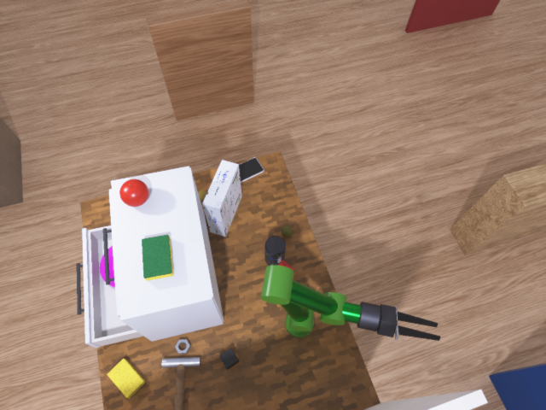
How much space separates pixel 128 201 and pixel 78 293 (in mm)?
399

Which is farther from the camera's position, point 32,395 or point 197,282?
point 32,395

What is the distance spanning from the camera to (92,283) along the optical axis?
1238 millimetres

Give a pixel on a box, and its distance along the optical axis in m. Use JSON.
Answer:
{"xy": [223, 198], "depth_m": 1.231}

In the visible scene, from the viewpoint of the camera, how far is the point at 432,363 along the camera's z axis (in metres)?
1.940

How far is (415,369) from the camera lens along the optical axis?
1926mm

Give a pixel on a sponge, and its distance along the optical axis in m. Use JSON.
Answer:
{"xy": [157, 257], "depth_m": 1.015}

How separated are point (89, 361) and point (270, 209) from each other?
1222 millimetres

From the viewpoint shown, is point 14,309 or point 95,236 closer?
point 95,236

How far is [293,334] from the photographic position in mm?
1221

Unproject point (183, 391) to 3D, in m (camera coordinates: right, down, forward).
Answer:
(-0.256, 0.536, 1.159)

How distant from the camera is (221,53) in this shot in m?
2.245

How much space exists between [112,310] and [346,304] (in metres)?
0.726

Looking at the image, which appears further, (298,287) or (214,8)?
(214,8)

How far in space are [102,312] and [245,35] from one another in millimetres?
1608

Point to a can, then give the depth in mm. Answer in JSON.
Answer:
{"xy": [275, 250], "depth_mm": 1251}

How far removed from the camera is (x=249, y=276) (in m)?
1.338

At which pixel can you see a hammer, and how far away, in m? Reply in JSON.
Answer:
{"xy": [180, 375], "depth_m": 1.169}

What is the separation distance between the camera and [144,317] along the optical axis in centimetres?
99.5

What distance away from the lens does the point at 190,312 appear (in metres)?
1.054

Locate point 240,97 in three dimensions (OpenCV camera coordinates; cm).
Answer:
(-21.1, -68.9, 259.4)
